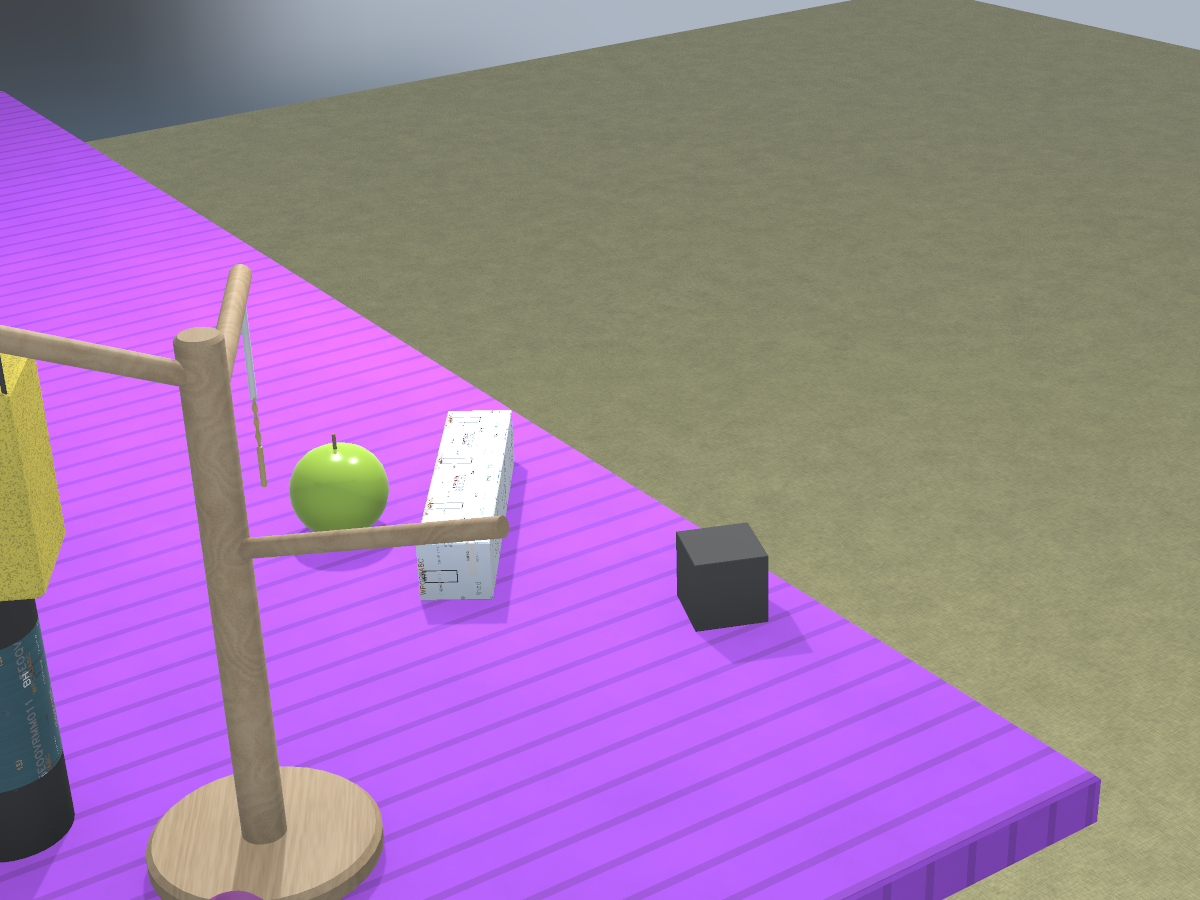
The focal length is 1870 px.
Q1. Determine the distance from the block seen at (722, 576) to the box seen at (465, 494).
A1. 18.7 cm or so.

Q2. What's the camera depth reading for pixel (1027, 411)?
A2. Roughly 355.0 cm from the viewpoint.

Q3. Depth of pixel (1099, 201) minus depth of pixel (26, 688)?
A3. Roughly 380.0 cm.

Q4. Range to the block seen at (722, 576)?
A4. It's about 107.1 cm away.

